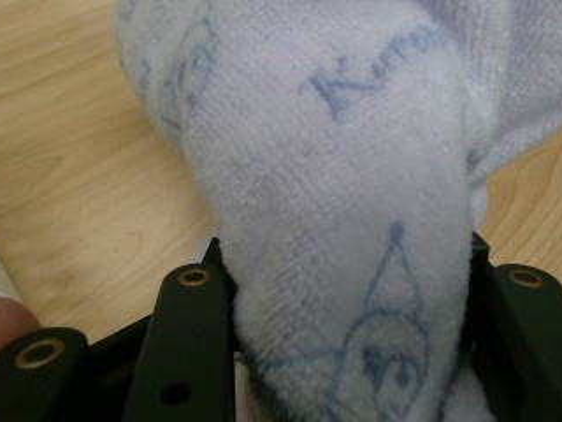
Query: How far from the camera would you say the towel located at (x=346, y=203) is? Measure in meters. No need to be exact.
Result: about 0.06 meters
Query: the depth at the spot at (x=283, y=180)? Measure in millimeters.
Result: about 65 millimeters
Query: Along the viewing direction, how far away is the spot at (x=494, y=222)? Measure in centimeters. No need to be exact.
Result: about 25 centimeters
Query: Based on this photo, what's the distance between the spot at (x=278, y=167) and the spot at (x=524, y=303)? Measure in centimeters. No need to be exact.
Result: about 5 centimeters
